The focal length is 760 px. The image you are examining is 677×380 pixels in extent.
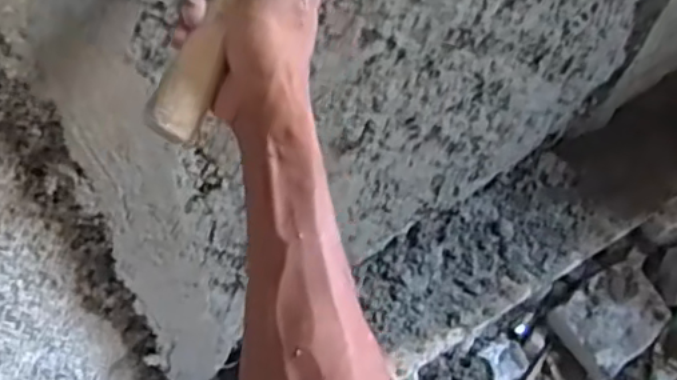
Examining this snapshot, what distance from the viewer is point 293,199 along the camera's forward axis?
431 mm

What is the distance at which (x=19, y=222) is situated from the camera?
0.676 metres

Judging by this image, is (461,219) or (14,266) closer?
(14,266)

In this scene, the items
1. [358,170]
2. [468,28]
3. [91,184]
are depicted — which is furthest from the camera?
[358,170]

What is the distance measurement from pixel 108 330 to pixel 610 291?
1.024 metres

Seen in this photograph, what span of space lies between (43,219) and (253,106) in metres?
0.353

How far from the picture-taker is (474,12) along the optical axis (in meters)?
0.846

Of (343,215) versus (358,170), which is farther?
(343,215)

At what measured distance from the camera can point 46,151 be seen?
0.604 metres

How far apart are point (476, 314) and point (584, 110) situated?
1.427ft

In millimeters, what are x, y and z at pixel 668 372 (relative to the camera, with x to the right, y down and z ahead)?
(665, 371, 1564)

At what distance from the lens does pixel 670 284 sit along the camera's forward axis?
1.580 metres

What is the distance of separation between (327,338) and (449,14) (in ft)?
1.612

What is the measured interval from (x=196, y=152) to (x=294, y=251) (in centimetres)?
36.0

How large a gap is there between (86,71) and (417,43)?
0.399m

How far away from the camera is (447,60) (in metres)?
0.924

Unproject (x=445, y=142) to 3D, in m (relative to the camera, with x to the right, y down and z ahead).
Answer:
(0.159, -0.072, 1.155)

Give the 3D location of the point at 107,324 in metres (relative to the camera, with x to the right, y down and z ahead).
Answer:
(-0.315, 0.183, 1.003)

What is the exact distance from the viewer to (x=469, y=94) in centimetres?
105.5

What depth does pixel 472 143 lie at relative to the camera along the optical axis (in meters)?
1.240

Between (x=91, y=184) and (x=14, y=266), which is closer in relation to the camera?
(x=91, y=184)

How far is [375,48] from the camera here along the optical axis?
0.779m

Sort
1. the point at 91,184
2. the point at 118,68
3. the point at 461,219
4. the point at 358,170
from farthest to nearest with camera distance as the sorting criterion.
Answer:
the point at 461,219 > the point at 358,170 > the point at 91,184 > the point at 118,68
